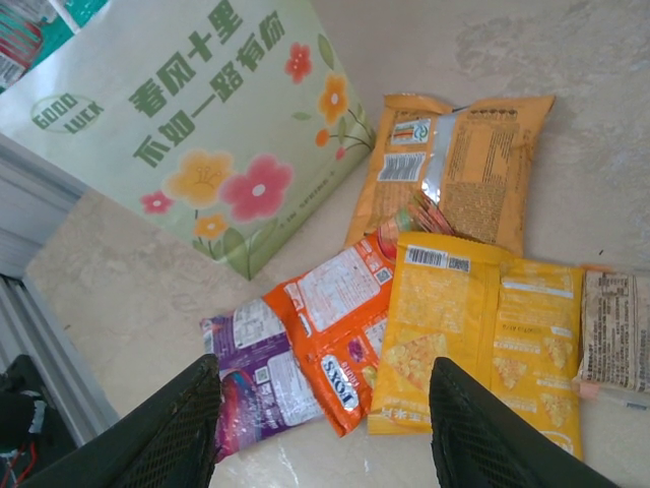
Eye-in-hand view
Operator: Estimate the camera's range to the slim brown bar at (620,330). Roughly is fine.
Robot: 25 centimeters.
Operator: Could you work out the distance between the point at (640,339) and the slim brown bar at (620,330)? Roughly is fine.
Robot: 1 centimeter.
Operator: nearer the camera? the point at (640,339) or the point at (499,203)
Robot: The point at (640,339).
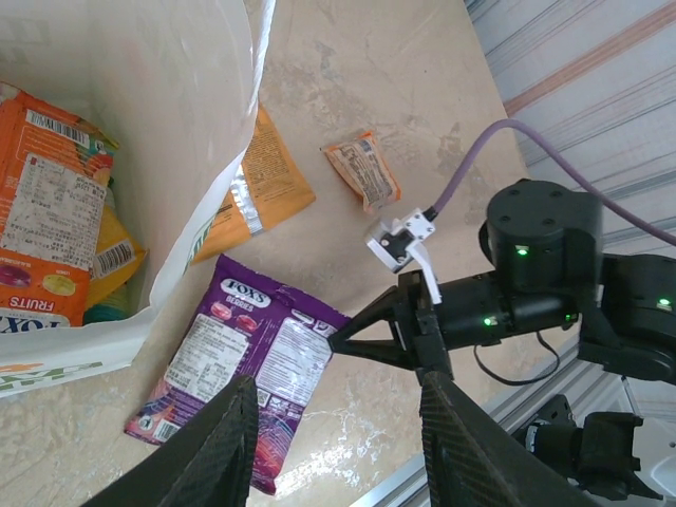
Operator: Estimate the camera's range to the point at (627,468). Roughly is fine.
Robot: 44 centimeters.
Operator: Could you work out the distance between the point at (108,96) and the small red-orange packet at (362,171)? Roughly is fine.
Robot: 28 centimeters.
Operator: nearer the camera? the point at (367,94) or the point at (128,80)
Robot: The point at (128,80).
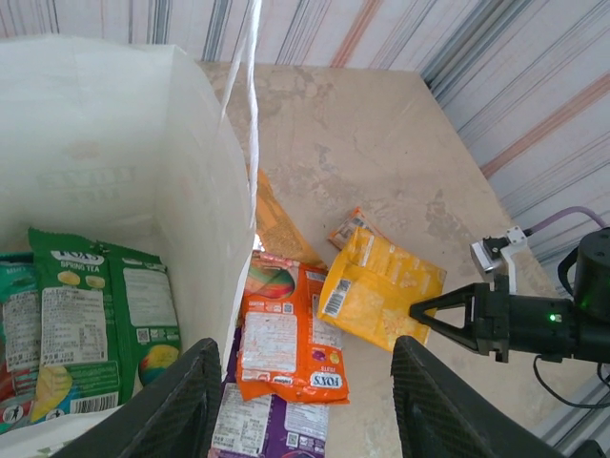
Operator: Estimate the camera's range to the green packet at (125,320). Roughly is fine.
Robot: 33 centimeters.
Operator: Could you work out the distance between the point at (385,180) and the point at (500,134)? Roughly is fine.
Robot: 35 centimeters.
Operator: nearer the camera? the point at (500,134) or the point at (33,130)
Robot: The point at (33,130).
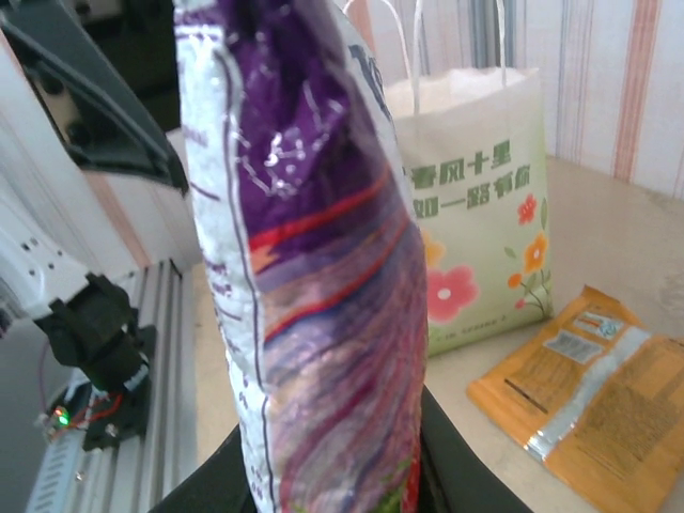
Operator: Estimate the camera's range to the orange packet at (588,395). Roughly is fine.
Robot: 35 centimeters.
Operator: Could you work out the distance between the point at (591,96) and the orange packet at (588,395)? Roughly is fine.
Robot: 52 centimeters.
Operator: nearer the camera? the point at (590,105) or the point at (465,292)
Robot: The point at (465,292).
